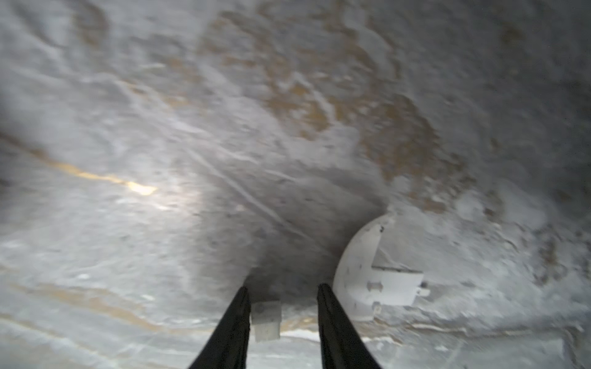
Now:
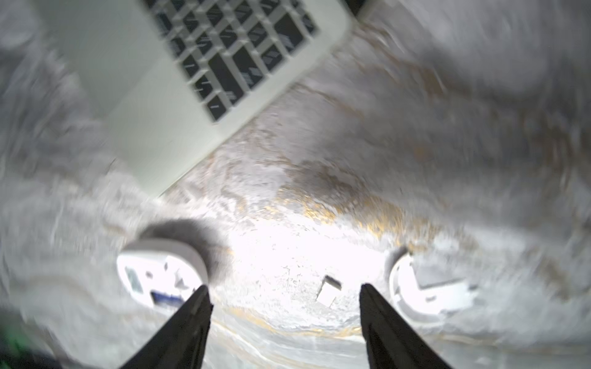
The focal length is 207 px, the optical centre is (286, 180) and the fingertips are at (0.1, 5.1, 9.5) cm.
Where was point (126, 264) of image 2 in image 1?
out of view
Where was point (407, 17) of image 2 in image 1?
out of view
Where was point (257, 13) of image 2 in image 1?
out of view
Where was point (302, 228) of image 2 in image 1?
[253, 135]
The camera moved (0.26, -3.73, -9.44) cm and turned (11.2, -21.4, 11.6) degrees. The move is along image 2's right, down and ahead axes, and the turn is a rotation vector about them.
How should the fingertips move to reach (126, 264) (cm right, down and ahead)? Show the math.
In image 1: out of view, so can't triangulate
Depth ≈ 17.9 cm
Right of the camera ≈ -13.9 cm
Down from the camera ≈ 6.8 cm
Offset = (right, down, depth) - fingertips = (-13.9, 6.8, 17.9) - (0.1, 5.1, 9.5) = (-14.0, 1.7, 8.4) cm
Would the fingertips close on that exact spot? no
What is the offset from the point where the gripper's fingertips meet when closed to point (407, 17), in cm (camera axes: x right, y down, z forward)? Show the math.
In image 1: out of view, so can't triangulate
Depth ≈ 14.2 cm
Right of the camera ≈ 8.3 cm
Down from the camera ≈ -10.5 cm
Offset = (right, down, depth) - fingertips = (8.3, -10.5, 14.2) - (0.1, 5.1, 9.5) = (8.2, -15.6, 4.7) cm
Would the fingertips close on that exact spot? no
